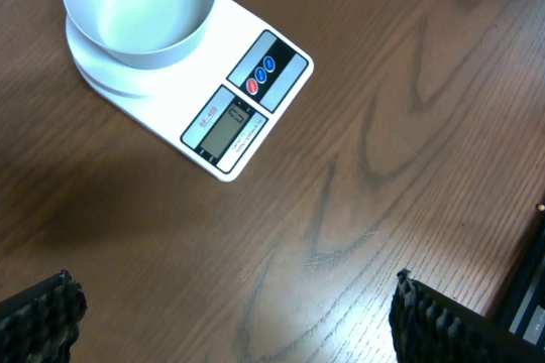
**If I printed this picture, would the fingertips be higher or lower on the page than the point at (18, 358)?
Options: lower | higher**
higher

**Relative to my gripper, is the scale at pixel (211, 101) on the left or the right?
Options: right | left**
left

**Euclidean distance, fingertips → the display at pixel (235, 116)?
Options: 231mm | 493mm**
231mm

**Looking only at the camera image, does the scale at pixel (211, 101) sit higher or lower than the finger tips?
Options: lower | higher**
higher

